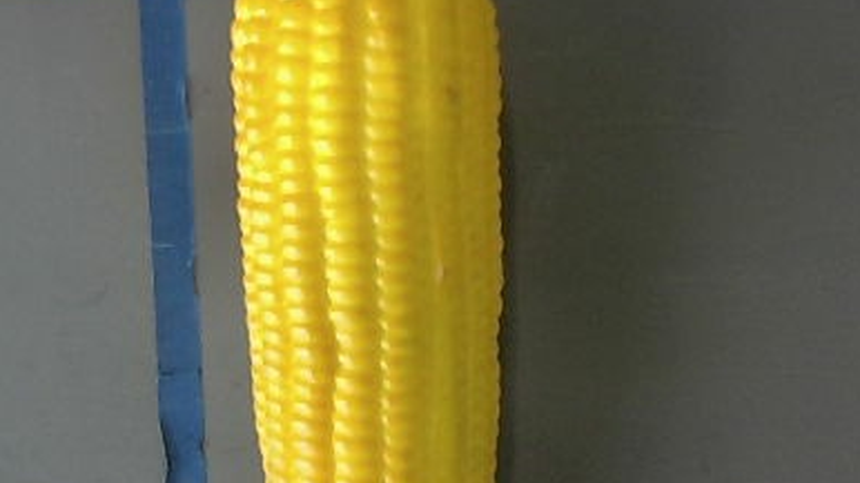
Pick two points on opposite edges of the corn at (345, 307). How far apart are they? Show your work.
Actual size ≈ 4.9 cm
Edges: (247, 309), (499, 305)
Apparent size = √((499 − 247)² + (309 − 305)²) = 252 px
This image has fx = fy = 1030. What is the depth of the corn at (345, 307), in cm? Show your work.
Distance from the camera = focal length × actual size / apparent size = 1030 × 4.9 / 252 = 20.0 cm
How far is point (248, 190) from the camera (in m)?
0.20
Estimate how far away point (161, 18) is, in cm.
22.5
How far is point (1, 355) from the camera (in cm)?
23.3
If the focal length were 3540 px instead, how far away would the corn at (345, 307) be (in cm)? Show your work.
Distance from the camera = focal length × actual size / apparent size = 3540 × 4.9 / 252 = 68.8 cm
